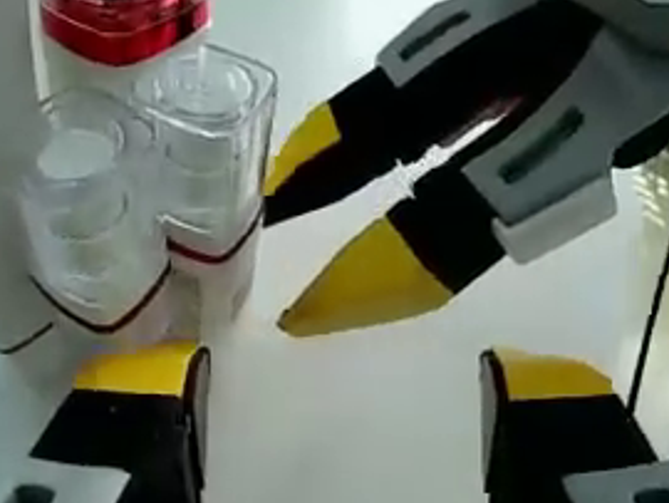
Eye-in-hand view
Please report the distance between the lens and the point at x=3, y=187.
approximately 10.2 cm

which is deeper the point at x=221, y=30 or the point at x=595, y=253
the point at x=221, y=30

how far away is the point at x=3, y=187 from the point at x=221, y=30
approximately 27.0 cm

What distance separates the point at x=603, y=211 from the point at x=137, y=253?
approximately 11.4 cm

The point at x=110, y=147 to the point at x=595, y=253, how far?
approximately 25.8 cm

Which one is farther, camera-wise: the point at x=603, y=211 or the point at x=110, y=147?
the point at x=603, y=211

